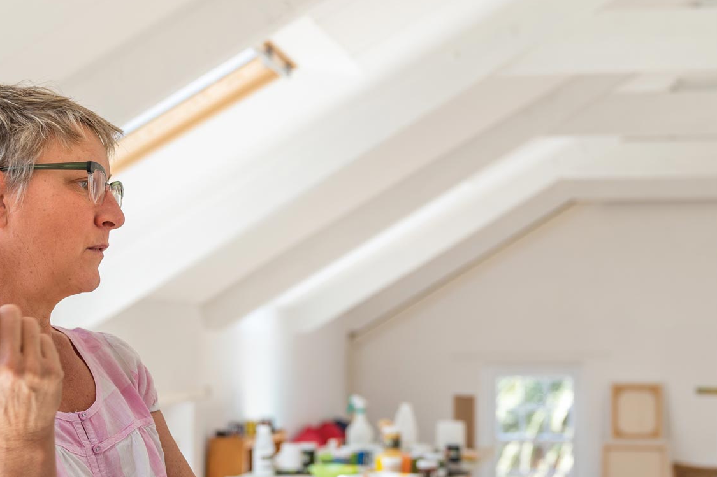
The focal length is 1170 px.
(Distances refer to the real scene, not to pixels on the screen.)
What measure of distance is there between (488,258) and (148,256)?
6670mm

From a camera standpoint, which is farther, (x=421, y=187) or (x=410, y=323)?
(x=410, y=323)

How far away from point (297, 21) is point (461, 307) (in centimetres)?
776

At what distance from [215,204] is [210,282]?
1.32m

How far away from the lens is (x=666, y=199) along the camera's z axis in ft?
36.9

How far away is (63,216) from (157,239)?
433cm

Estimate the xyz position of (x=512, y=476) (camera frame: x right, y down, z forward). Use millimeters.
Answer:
(1523, 2353, 11454)

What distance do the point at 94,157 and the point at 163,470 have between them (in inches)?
14.5

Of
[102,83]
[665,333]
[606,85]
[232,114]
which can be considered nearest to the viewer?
[102,83]

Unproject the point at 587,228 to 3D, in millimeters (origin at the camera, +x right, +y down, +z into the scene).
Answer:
(2268, -94, 11561)

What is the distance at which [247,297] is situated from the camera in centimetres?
715

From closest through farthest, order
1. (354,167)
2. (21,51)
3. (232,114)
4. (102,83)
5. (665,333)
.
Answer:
1. (21,51)
2. (102,83)
3. (232,114)
4. (354,167)
5. (665,333)

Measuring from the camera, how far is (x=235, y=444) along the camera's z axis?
23.1ft

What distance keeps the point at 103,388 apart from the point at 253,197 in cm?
425

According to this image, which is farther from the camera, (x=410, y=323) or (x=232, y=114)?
(x=410, y=323)

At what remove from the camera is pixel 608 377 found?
37.2 feet

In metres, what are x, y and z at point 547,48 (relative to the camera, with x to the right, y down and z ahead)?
(0.90, -0.90, 5.57)

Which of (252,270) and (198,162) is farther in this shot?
(252,270)

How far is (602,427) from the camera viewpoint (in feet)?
36.9

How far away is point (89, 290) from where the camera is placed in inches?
49.0

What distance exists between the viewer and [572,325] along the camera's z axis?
451 inches

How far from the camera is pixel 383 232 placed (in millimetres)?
7112

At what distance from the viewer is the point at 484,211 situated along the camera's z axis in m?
9.84
